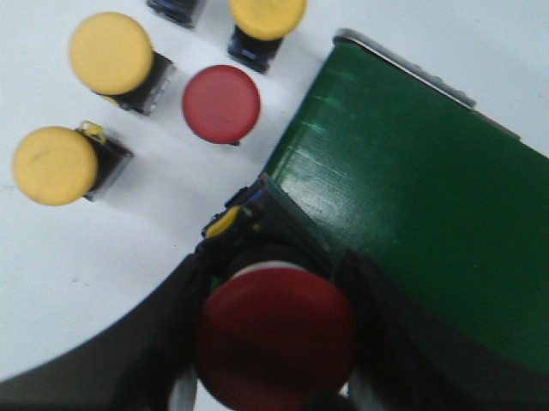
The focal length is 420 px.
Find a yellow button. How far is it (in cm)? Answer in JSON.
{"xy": [111, 53], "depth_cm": 19.8}
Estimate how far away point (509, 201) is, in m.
0.23
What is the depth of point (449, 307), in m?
0.23
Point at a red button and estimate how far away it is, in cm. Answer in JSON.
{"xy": [220, 102], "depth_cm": 20.2}
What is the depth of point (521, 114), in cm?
29.7
